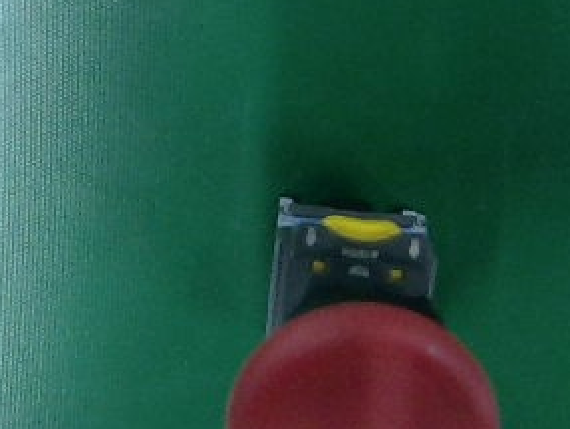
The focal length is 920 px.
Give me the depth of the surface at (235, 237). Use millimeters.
Around 203 mm.
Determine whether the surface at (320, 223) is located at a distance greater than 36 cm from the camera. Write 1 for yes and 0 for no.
0
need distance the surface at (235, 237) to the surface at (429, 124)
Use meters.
About 0.049 m apart.
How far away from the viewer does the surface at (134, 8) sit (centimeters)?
I'd estimate 19.0 cm.
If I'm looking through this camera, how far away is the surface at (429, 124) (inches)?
It's 7.7 in away.
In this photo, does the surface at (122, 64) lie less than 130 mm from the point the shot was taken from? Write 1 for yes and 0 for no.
0
